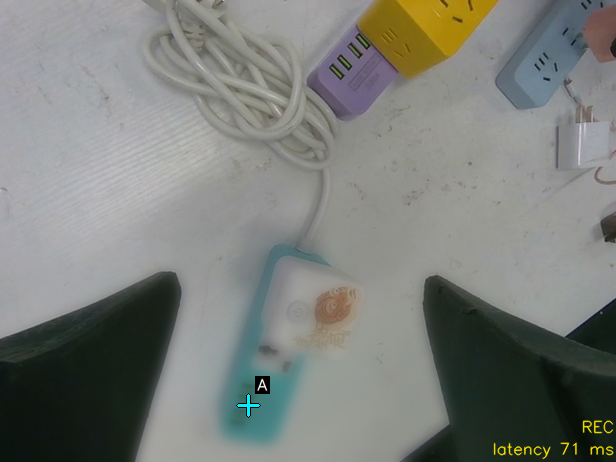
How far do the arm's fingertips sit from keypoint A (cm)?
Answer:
22.1 cm
